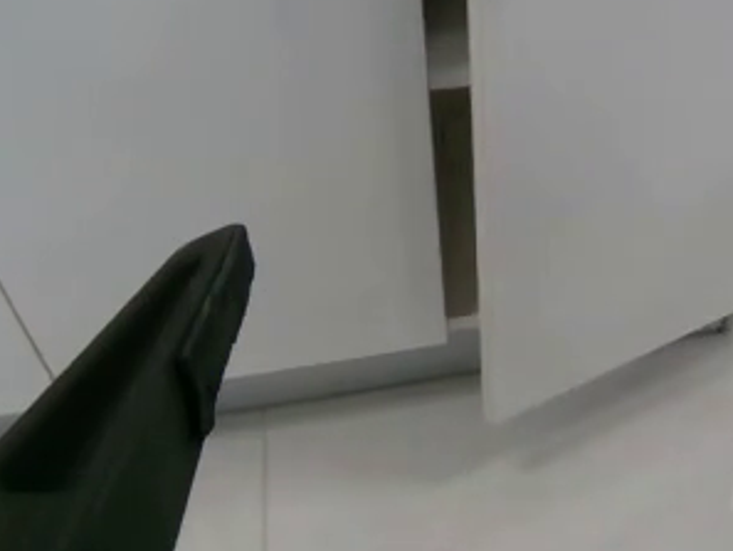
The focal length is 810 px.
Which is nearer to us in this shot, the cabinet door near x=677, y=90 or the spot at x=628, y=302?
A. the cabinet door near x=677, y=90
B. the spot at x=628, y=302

A

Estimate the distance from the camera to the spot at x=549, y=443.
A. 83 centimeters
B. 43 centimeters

A

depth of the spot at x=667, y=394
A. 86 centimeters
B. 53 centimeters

A

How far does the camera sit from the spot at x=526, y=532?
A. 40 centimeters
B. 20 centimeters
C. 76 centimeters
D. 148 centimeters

C

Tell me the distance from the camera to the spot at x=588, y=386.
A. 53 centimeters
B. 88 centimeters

B

